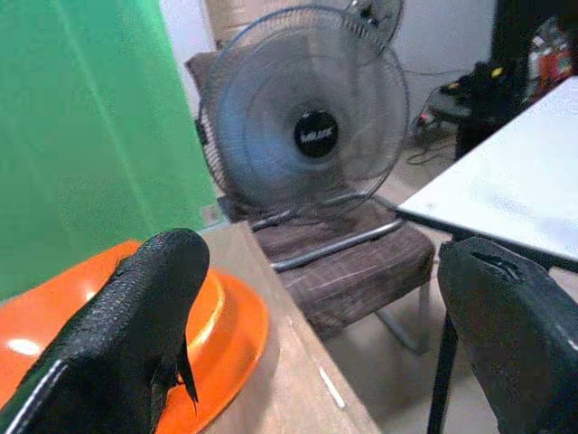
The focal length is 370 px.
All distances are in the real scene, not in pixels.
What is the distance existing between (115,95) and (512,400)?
397 mm

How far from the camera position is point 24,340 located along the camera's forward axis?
27.8 centimetres

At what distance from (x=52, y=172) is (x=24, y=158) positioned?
0.084 ft

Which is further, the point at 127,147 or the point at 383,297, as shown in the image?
the point at 383,297

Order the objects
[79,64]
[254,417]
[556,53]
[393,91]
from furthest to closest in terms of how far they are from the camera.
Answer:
[556,53] → [393,91] → [79,64] → [254,417]

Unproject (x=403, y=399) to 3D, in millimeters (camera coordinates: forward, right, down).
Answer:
(877, 270, 435)

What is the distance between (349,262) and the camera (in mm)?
765

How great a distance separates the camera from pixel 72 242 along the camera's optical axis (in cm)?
40.3

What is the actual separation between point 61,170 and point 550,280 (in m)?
0.42

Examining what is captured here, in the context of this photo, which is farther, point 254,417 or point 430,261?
point 430,261

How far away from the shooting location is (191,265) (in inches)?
3.47

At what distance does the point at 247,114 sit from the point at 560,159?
49.4 centimetres

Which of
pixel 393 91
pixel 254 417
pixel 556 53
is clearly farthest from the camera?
pixel 556 53

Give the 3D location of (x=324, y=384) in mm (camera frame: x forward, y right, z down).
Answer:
(241, 22, 110)

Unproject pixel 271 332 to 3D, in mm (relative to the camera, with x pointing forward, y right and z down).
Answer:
(292, -15, 91)

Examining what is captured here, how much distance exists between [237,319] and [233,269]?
0.10m

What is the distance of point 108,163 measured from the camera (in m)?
0.39

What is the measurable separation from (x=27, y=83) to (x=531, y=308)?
41.4cm

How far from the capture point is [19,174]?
14.11 inches

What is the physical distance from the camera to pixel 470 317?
0.272 ft

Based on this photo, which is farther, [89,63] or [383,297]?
[383,297]

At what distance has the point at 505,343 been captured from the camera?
7.1cm

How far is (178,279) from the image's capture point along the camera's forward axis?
0.08 m
